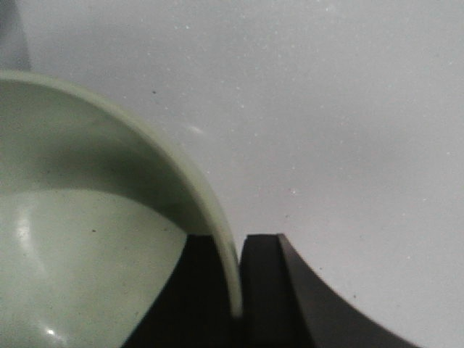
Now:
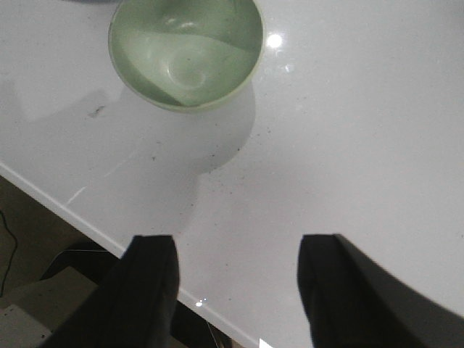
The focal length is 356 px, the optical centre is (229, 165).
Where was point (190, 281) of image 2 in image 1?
out of view
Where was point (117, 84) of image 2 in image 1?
out of view
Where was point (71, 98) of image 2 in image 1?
out of view
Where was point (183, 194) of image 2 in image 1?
out of view
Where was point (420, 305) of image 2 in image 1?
on the gripper
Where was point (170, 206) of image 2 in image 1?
out of view
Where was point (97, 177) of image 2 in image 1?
out of view
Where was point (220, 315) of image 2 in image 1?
out of view
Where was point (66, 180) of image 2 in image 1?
out of view
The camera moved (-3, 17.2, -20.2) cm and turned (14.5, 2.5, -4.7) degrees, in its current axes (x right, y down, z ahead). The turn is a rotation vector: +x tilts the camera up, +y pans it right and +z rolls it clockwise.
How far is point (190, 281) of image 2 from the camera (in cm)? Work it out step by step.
Match in image 1: out of view, so can't triangulate
Estimated depth ≈ 32.1 cm
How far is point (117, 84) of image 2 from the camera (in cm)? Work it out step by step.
Match in image 1: out of view, so can't triangulate
Estimated depth ≈ 36.5 cm
